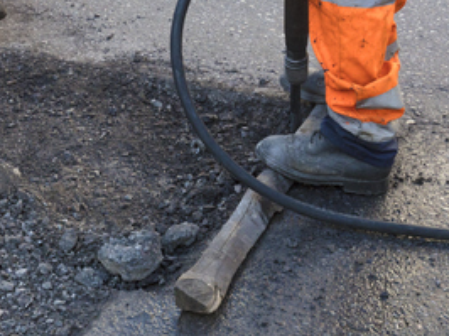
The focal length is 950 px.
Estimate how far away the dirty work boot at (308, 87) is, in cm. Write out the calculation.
Opposite edges: (280, 86), (325, 86)
Physical size ~ 13.4 cm
Apparent size = 325 - 280 = 45 px
Distance from the camera = focal length * physical size / apparent size = 950 * 13.4 / 45 = 282.9 cm
